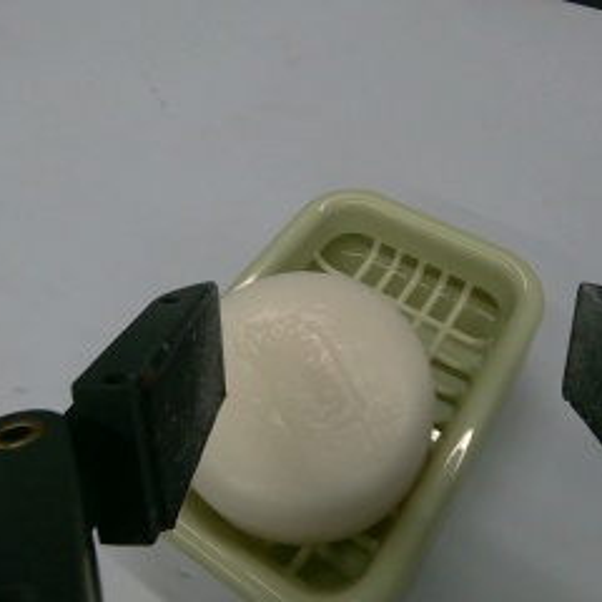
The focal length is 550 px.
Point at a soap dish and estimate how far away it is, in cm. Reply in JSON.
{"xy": [485, 312], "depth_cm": 17.9}
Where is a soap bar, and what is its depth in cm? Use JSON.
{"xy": [322, 402], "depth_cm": 12.4}
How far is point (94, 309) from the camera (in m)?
0.204
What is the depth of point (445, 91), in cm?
26.6
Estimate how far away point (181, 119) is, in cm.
26.2
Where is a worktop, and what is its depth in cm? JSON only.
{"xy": [71, 151], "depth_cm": 25.2}
